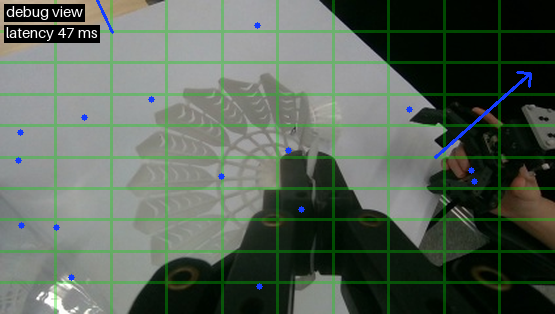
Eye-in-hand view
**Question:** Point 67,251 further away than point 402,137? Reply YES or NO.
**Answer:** NO

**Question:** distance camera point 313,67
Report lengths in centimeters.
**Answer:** That's 45.5 cm.

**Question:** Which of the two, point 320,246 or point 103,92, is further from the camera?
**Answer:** Point 103,92.

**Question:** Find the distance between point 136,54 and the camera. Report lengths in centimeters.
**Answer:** 34.6 cm, roughly.

